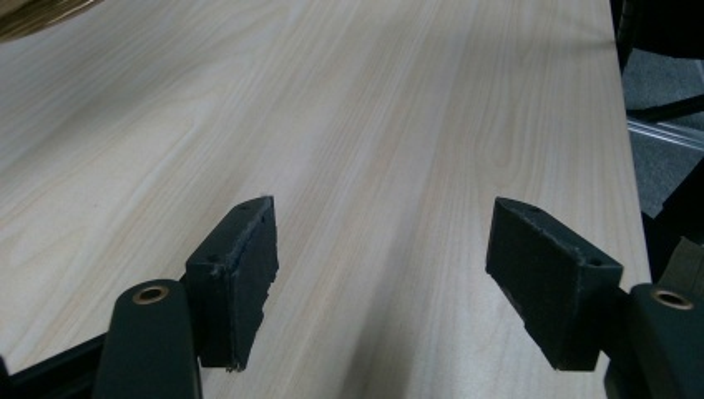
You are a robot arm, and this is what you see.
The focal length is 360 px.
**what depth is the spot at pixel 437,52 at
(in centimeters) Just the number.**
24.3

**Range to the spot at pixel 452,320 in centimeters? Just the number.**
14.2

**For this image, is the spot at pixel 332,359 less than 20 centimeters away from the camera? Answer yes or no.**
yes

**Of the two, the spot at pixel 374,178 and the spot at pixel 369,105, which is closest to the camera?**
spot at pixel 374,178

**What's the distance between the spot at pixel 452,320 and the spot at pixel 332,359 in centimeters? Just the number.**
4.9

